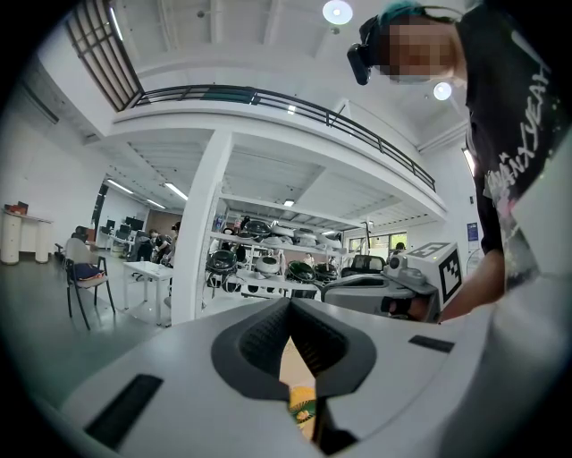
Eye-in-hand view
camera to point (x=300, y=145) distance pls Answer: Roughly 1.52 metres from the viewpoint.
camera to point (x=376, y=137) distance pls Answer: Roughly 2.23 metres from the viewpoint.
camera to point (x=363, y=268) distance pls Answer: Roughly 1.23 metres from the viewpoint.
